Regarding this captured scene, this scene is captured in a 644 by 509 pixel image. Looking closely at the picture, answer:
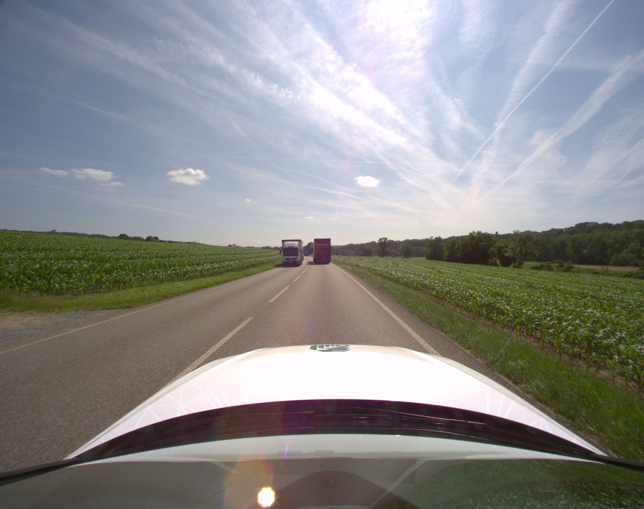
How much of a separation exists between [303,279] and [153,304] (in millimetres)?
8295

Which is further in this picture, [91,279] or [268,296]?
[91,279]

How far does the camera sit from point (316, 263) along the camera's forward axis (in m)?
36.7

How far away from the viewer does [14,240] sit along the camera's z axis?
25384mm

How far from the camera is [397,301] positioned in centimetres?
765

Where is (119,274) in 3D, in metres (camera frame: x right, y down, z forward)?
(-10.68, 1.09, 12.43)

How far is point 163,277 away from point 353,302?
37.7 feet

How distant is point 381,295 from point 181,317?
6215 millimetres

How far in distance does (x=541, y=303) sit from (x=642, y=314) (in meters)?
3.04

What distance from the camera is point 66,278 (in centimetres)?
1000

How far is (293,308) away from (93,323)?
4824 millimetres

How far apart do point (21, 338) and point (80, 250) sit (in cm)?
2572

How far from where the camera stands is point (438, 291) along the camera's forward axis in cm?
1287

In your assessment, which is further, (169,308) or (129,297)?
(129,297)

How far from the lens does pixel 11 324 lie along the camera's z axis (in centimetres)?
585

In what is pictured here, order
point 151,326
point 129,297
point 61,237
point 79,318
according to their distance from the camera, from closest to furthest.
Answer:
1. point 151,326
2. point 79,318
3. point 129,297
4. point 61,237

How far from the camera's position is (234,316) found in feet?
20.2

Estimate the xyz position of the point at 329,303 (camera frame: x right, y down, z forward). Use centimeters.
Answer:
(9, 155, 753)

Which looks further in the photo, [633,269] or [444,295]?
[633,269]

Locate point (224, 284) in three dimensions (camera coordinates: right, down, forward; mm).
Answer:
(-5627, 1709, 13332)

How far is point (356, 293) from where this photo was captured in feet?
30.6

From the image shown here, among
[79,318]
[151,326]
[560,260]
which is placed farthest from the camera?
[560,260]

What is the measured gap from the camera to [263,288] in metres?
11.1
